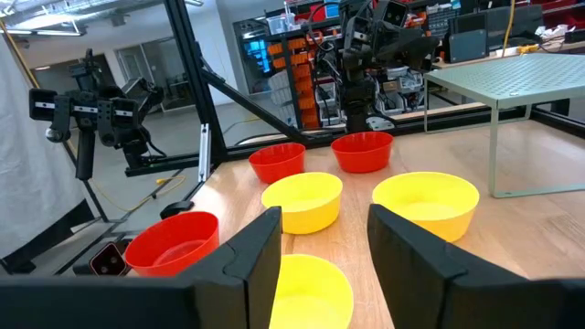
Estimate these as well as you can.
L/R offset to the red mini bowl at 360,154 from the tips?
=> My estimate is 10.8 centimeters right.
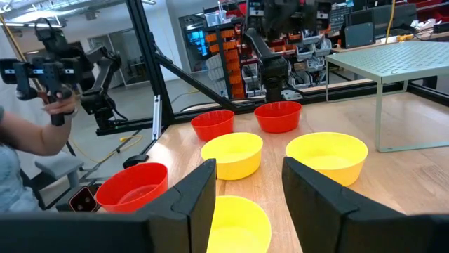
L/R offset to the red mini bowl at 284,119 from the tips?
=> My estimate is 12.6 centimeters right.
